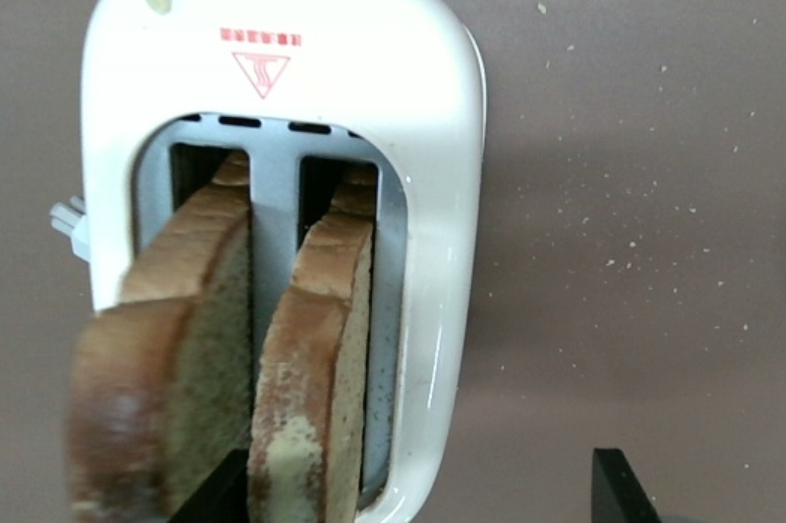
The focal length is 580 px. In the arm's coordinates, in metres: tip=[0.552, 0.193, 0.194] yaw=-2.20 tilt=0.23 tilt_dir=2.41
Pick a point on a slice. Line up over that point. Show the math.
Slice: pixel (158, 412)
Going straight down, the gripper lands at: (439, 379)
Offset right in the picture ≈ -0.058 m
Offset up in the picture ≈ 0.034 m (as if seen from straight overhead; perspective puts the point's pixel below the landing spot)
Picture right, in the arm's axes = (cos(yaw), sin(yaw)) = (cos(-2.20), sin(-2.20)) = (-0.589, -0.808)
Picture up, in the arm's axes = (-sin(yaw), cos(yaw)) = (0.808, -0.589)
Move = offset right × picture right + offset up × picture up = -0.058 × (-0.589, -0.808) + 0.034 × (0.808, -0.589) = (0.062, 0.027) m
Target = tip + move = (0.552, 0.193) + (0.062, 0.027) = (0.614, 0.220) m
Distance to move = √(0.062² + 0.027²) = 0.068 m
Lined up already (within 0.02 m)? 0.068 ≥ 0.02, so no
